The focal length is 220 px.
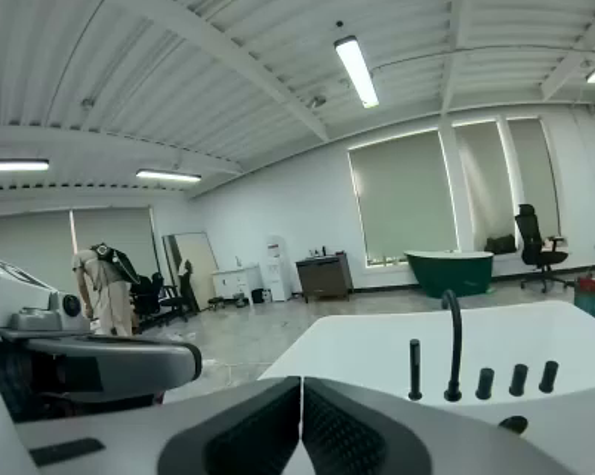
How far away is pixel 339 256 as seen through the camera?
160.47 inches

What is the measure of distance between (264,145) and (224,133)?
1024mm

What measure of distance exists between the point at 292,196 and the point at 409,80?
3120 millimetres

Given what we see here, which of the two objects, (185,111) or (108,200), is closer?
(185,111)

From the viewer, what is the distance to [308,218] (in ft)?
15.833

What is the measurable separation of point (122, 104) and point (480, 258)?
5.274 metres

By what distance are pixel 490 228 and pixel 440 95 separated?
8.167ft

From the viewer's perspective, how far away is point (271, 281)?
4.899 m

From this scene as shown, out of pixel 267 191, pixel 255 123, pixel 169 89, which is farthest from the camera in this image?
pixel 267 191

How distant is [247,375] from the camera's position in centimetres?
201.1

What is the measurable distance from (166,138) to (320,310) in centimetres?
394.9

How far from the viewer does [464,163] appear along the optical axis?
3.498m

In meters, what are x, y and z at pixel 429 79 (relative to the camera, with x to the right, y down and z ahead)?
(1.959, -2.440, 2.757)

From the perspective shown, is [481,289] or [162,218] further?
[162,218]

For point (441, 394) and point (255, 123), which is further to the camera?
point (255, 123)

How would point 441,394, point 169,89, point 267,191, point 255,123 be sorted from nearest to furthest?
point 441,394 → point 169,89 → point 255,123 → point 267,191

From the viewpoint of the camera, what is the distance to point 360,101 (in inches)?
132.65

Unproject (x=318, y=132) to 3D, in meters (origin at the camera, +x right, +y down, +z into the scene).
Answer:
(0.374, -1.867, 3.816)

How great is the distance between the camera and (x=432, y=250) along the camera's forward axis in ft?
12.835

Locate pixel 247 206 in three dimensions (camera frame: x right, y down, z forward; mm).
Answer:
(-1222, -780, 5470)

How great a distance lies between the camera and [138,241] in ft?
16.455

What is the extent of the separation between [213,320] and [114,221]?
11.461 feet

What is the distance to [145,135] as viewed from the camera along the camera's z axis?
299.1 centimetres
